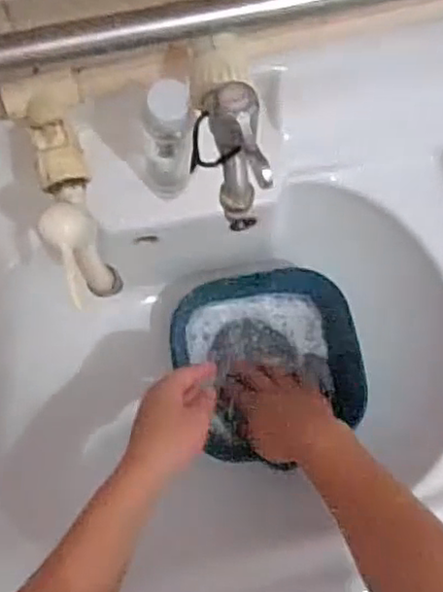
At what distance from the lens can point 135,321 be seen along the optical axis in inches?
26.95

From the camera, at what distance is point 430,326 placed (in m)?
0.616

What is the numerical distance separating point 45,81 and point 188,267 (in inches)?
11.30

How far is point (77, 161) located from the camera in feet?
1.483

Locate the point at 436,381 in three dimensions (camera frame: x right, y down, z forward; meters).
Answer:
(0.204, 0.081, 0.615)

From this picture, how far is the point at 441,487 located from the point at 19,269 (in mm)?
432

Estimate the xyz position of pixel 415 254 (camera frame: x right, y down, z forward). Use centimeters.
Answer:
(18.4, -4.0, 61.5)

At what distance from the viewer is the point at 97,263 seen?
17.79 inches

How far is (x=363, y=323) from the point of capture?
26.10 inches

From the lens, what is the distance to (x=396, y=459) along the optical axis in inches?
25.43

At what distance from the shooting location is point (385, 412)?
2.141 feet

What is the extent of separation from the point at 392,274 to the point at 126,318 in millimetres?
276

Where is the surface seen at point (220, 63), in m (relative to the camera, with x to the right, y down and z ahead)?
(-0.001, -0.143, 0.395)

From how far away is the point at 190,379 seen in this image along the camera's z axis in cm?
52.6

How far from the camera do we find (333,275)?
2.214 ft
